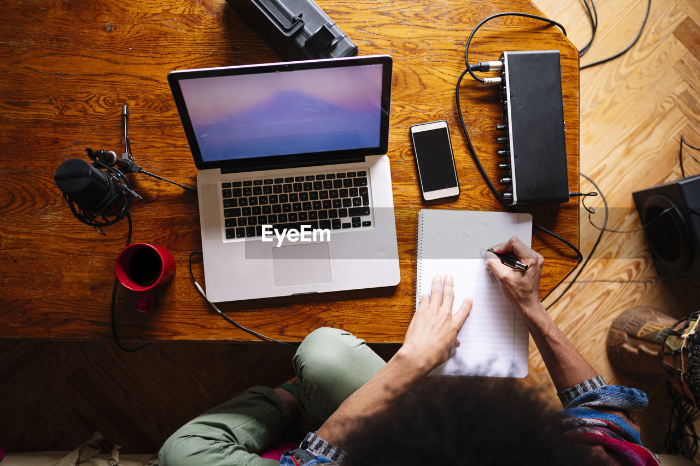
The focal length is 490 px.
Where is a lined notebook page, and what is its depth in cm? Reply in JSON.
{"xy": [473, 279], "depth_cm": 88.6}
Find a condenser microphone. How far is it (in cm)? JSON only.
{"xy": [94, 192], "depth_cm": 74.5}
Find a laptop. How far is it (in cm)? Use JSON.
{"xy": [292, 175], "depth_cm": 88.5}
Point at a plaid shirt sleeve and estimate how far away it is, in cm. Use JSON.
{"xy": [606, 421], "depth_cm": 77.9}
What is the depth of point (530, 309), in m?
0.858
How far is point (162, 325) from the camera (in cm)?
87.2
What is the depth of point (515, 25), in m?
0.916
